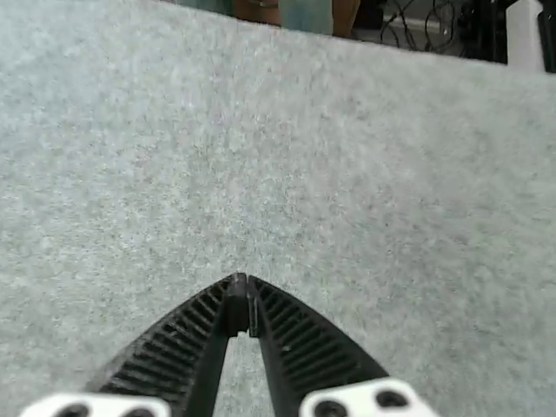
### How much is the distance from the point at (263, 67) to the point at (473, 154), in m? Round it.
about 0.18m

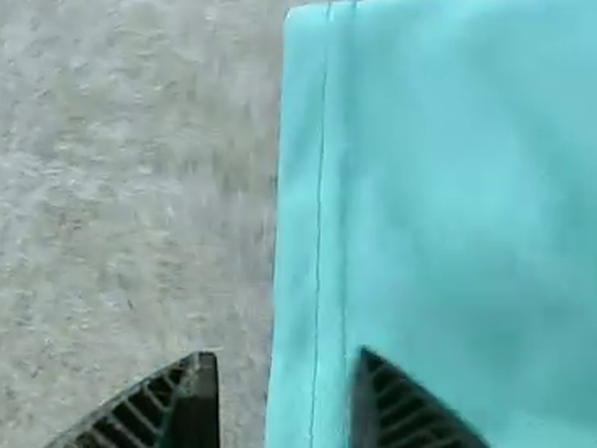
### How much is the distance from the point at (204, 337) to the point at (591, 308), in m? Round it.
about 0.10m

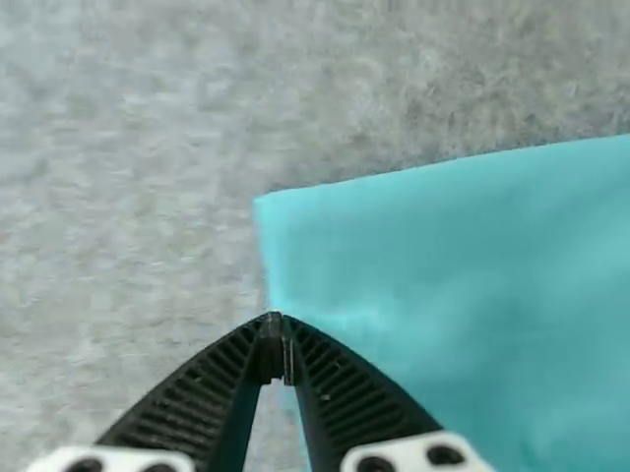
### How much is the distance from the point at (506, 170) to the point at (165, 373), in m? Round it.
about 0.13m

